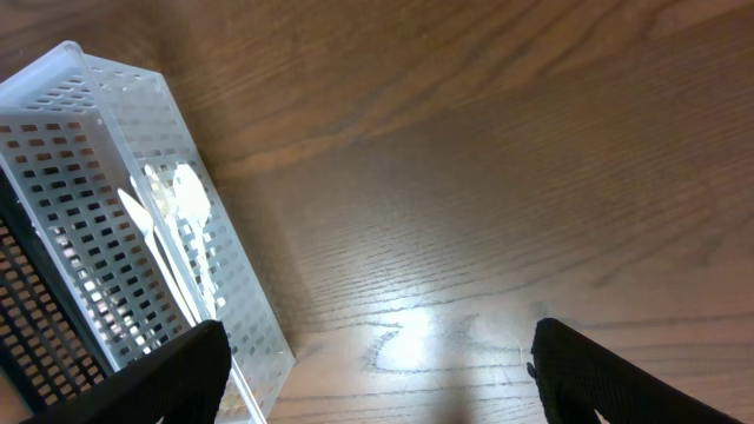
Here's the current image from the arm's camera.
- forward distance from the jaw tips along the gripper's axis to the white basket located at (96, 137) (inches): 12
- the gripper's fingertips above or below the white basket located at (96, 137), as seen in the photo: below
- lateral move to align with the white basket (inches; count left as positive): 11
